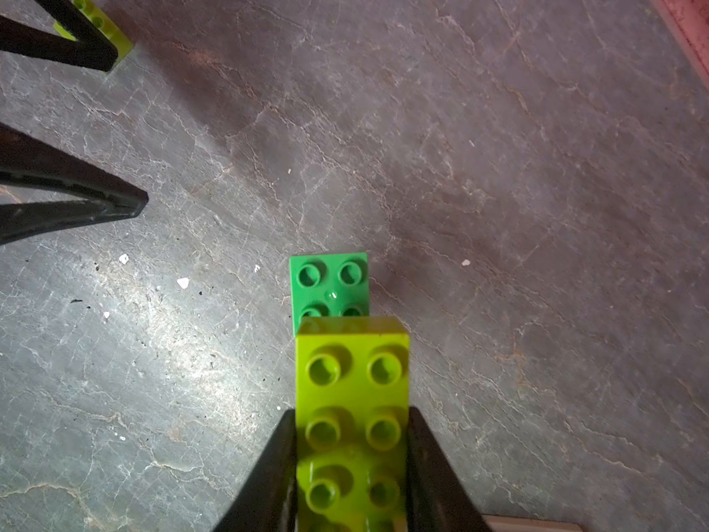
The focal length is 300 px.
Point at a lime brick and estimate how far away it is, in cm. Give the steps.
Pixel: (352, 359)
Opposite edges: (296, 424), (407, 424)
Size in pixels = 407 - 296 = 111 px
Physical size ≈ 3.1 cm
Distance from the camera = focal length × physical size / size in pixels = 300 × 3.1 / 111 = 8.4 cm
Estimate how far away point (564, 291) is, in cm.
27.8
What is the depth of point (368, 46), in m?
0.25
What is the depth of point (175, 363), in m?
0.25
